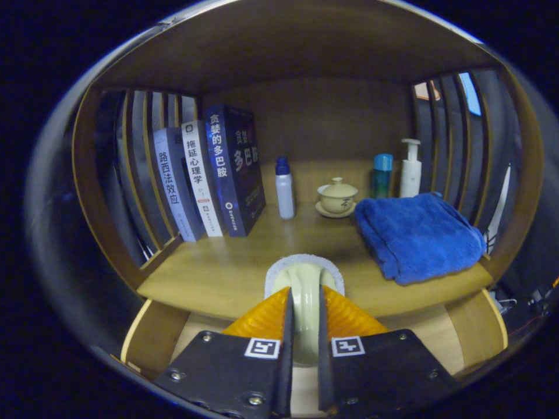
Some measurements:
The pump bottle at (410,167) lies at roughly 32 cm from the camera.
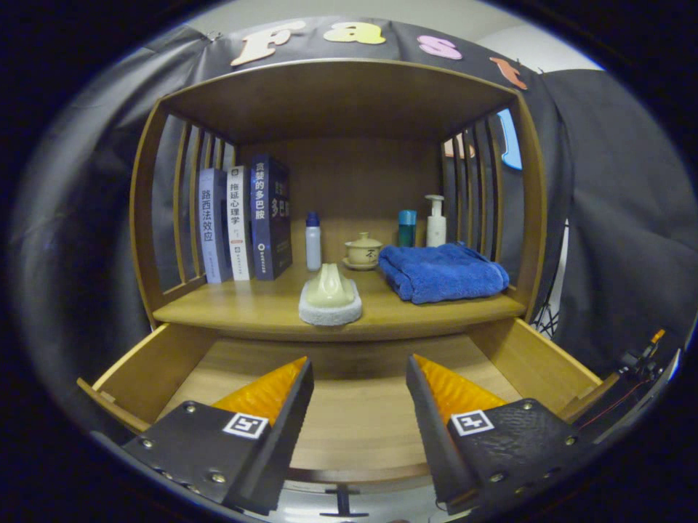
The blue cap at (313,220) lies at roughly 51 cm from the camera.
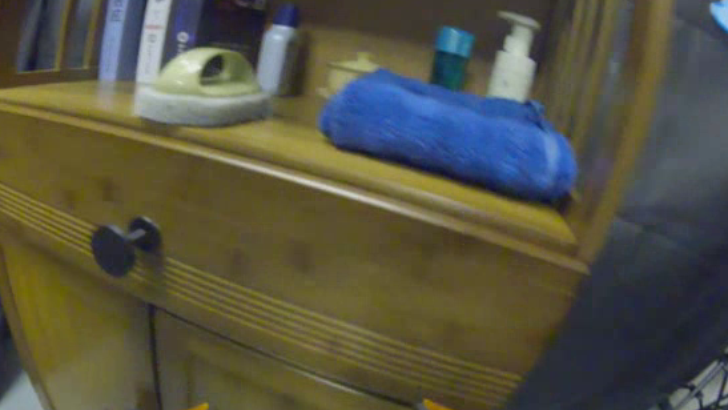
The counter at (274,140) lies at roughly 29 cm from the camera.
